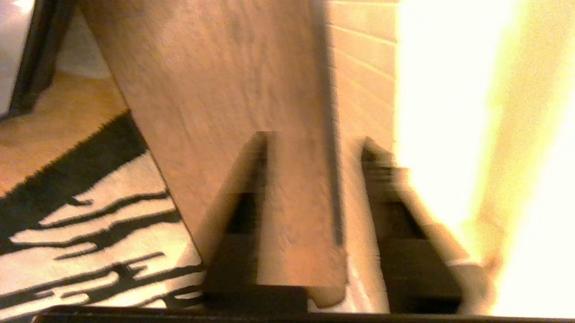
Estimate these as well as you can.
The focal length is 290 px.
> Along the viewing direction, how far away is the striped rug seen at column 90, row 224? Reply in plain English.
By my estimate, the striped rug seen at column 90, row 224 is 593 millimeters from the camera.
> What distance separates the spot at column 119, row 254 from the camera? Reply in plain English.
The distance from the camera to the spot at column 119, row 254 comes out to 650 millimeters.
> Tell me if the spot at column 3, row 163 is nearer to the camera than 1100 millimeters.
Yep
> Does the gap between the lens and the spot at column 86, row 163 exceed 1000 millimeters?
Nope
